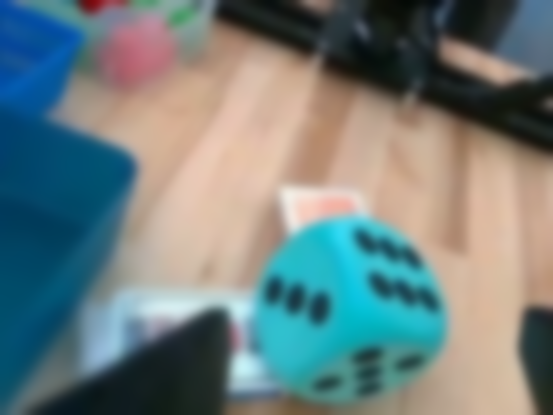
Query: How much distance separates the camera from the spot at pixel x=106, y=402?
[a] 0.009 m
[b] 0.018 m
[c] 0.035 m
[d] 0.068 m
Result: [d] 0.068 m
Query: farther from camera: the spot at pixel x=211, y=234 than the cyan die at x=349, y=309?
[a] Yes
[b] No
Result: [a] Yes
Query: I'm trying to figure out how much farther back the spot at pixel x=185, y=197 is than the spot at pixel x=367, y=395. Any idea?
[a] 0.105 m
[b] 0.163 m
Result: [a] 0.105 m
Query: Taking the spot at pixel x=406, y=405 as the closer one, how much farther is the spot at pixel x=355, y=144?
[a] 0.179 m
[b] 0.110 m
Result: [a] 0.179 m
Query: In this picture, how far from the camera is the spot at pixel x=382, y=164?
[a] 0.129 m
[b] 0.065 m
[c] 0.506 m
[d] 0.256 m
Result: [c] 0.506 m
